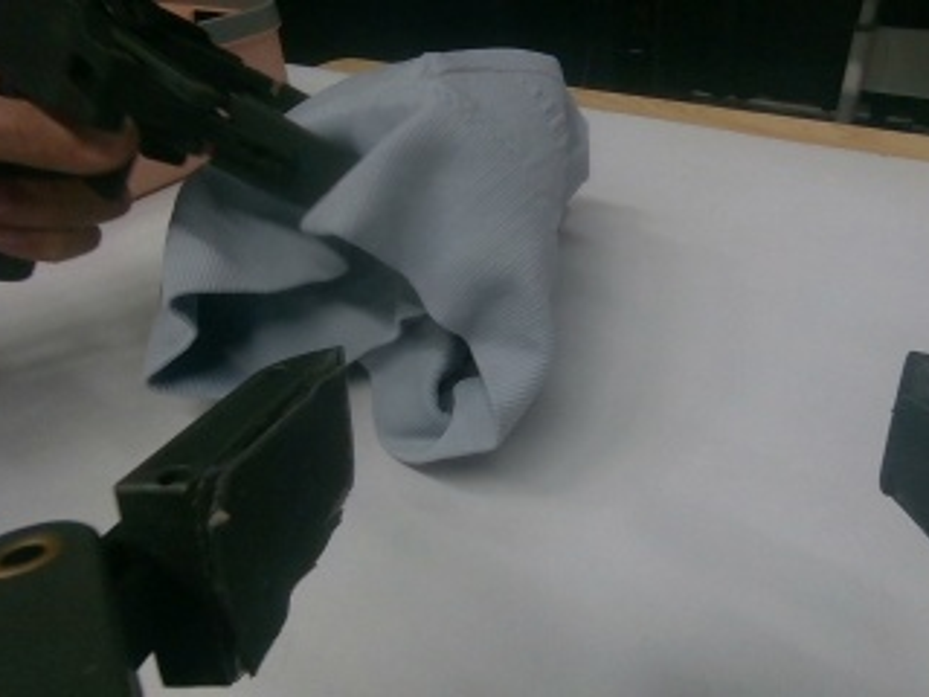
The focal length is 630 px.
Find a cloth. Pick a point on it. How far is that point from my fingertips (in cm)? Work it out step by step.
Where the fingertips would meet: at (603, 385), depth ~ 11.2 cm
Cloth: at (445, 283), depth ~ 19.7 cm
Ahead = object depth - fingertip depth = 19.7 - 11.2 = 8.5 cm
Right of the fingertips ~ -4.2 cm
Down from the fingertips ~ -2.7 cm
Distance = sqrt(ahead**2 + right**2 + down**2) = sqrt(8.5**2 + (-4.2)**2 + (-2.7)**2) = 9.9 cm
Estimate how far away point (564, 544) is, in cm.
19.4
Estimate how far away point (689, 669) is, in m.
0.163
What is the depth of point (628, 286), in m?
0.298
